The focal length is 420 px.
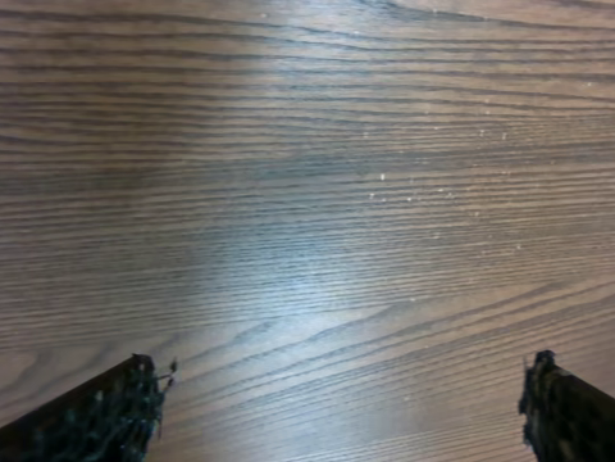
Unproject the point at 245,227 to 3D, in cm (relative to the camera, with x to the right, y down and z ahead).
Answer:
(-2.9, -0.2, 20.4)

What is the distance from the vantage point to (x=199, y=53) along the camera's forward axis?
167 millimetres

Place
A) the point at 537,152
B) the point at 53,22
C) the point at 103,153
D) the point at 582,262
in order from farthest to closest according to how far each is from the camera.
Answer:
the point at 582,262, the point at 537,152, the point at 103,153, the point at 53,22

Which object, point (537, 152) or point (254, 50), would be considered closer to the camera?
point (254, 50)

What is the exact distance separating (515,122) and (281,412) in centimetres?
21.8

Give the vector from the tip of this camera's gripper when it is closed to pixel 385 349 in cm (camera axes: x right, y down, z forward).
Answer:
(4.0, 3.9, 15.9)

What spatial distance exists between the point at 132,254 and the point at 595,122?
0.790ft

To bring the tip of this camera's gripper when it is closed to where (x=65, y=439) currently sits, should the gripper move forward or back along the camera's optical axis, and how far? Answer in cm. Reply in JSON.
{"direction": "back", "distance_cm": 2.5}

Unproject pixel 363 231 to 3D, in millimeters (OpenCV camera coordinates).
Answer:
(29, 0, 214)

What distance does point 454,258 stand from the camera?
22.9 centimetres

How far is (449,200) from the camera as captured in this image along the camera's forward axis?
0.212 meters

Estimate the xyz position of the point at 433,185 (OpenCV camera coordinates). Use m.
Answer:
(0.064, -0.023, 0.207)

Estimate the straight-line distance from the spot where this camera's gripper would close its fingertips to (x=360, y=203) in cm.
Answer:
12.2

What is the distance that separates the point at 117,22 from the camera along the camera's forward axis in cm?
16.0

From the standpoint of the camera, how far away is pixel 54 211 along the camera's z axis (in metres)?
0.189

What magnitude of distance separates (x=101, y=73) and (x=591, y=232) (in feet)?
0.874

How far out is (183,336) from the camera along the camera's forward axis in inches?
8.98

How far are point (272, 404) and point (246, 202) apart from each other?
0.137 metres

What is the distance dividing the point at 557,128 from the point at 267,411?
233 mm

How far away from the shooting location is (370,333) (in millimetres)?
246

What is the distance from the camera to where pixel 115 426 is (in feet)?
0.273

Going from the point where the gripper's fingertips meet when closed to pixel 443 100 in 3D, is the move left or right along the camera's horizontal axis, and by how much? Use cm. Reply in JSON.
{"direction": "right", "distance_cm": 5.5}

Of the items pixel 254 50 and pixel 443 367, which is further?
pixel 443 367

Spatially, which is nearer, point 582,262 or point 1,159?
point 1,159

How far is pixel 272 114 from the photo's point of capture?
0.596ft

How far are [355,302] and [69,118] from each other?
0.160 metres

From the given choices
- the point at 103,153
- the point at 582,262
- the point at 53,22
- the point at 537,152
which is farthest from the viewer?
the point at 582,262
